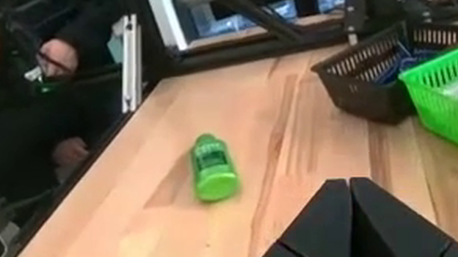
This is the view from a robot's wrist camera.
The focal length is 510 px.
**How much jaw opening does the green bottle at pixel (214, 176) require, in cm? Number only.**
3.7

